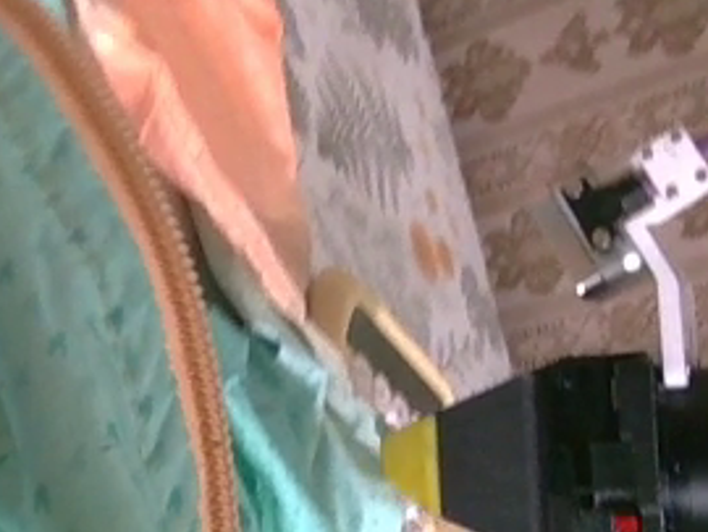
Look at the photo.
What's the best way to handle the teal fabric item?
Pinch a fold of the fabric gently and keep the zipper teeth clear of the gripper so nothing snags.

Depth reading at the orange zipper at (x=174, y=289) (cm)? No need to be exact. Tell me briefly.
Estimated at 10 cm.

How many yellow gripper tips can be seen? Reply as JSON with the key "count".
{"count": 1}

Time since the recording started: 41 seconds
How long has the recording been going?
41 seconds

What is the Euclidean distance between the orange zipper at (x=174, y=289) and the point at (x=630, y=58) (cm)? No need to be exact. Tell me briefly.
The distance is about 75 cm.

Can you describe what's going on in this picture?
A black gripper with a yellow tip is close to a teal fabric item with an orange-brown zipper and a peach lining. A beige object with a dark panel lies next to the fabric on a pale surface with a leaf pattern. A brown floral pattern and a white metal bracket are in the background.

